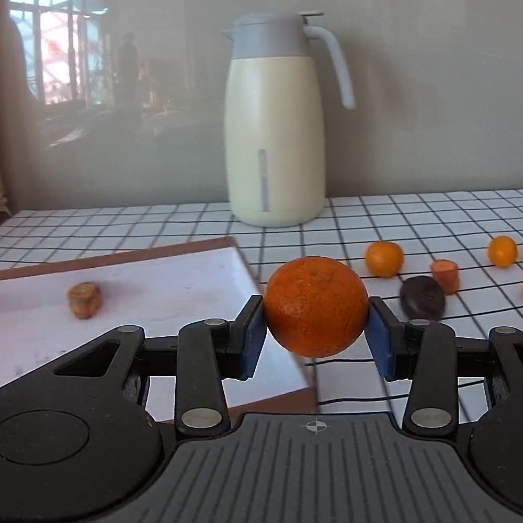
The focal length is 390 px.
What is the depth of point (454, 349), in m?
0.085
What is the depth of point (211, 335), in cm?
9.4
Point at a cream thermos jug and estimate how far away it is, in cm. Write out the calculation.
Position in the image: (274, 122)
Edges: (288, 12), (290, 225)
Span in the image = √((290 - 288)² + (225 - 12)²) = 213 px
True span ≈ 26.8 cm
Depth = focal length × true span / span in the image = 390 × 26.8 / 213 = 49.1 cm
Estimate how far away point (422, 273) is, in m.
0.390
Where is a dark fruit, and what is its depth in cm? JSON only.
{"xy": [423, 297], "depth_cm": 30.6}
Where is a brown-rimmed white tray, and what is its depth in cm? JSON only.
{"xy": [3, 321], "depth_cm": 28.0}
